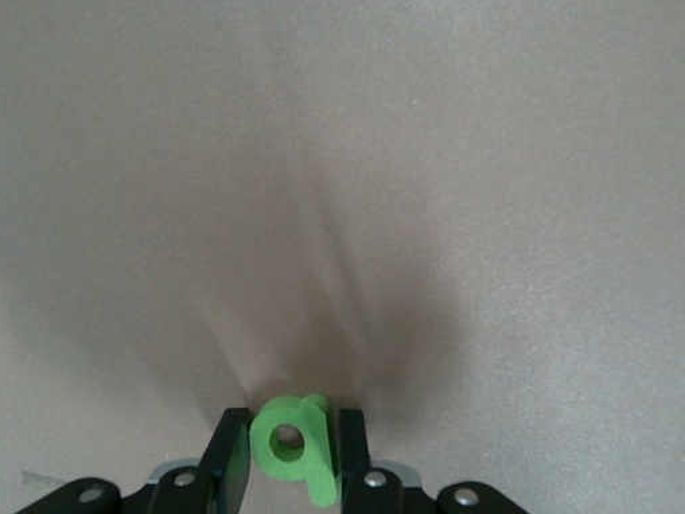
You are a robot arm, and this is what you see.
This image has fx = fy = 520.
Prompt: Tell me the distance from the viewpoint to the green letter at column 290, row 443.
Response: 15.5 cm

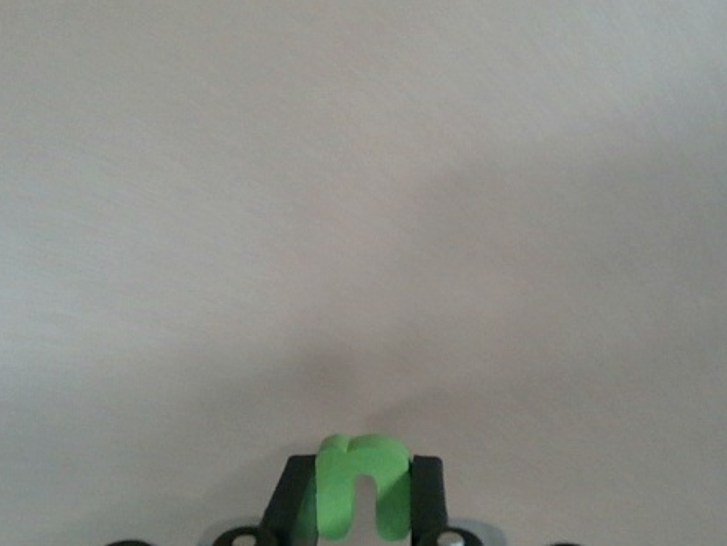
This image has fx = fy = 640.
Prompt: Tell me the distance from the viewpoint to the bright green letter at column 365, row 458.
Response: 14.7 cm

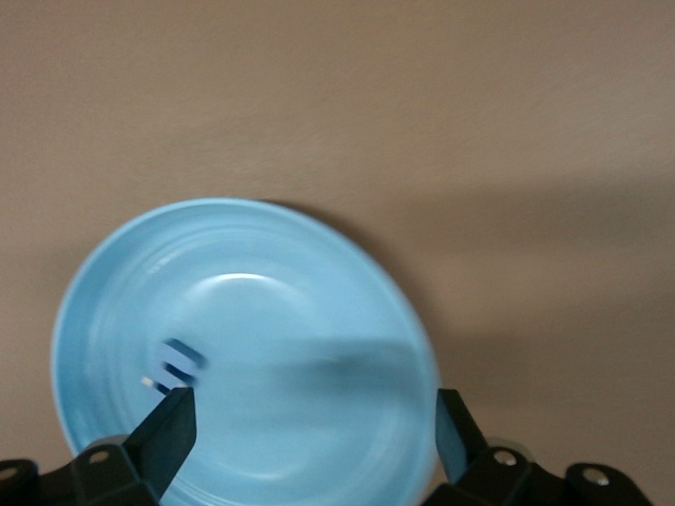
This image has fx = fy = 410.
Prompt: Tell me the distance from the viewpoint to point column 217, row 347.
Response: 22.0 cm

